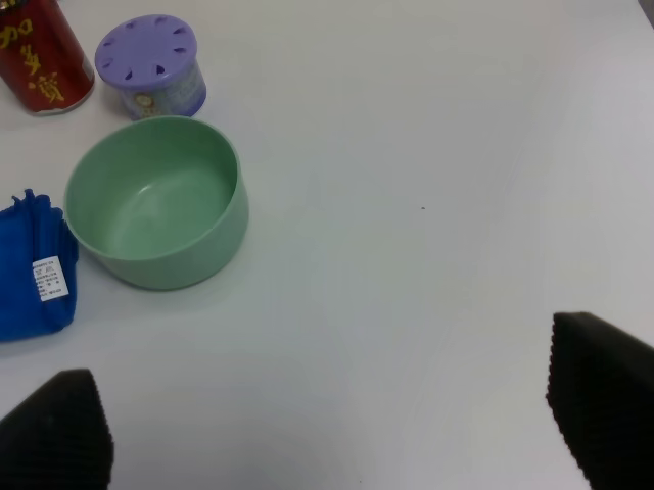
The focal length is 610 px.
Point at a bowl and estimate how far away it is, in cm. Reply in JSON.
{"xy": [158, 202], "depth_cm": 46.9}
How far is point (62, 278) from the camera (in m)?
0.421
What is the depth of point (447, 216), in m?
0.446
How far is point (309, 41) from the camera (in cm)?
58.0
